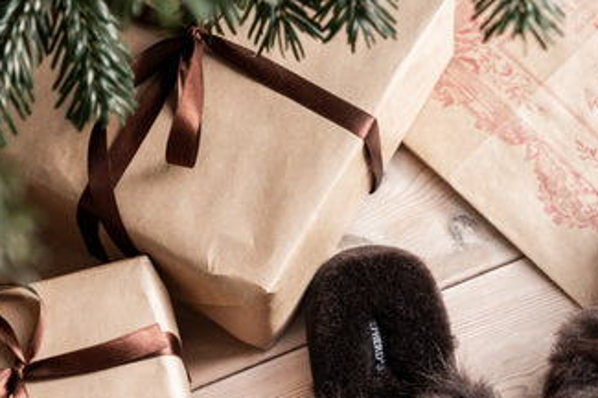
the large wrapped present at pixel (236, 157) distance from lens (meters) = 0.899
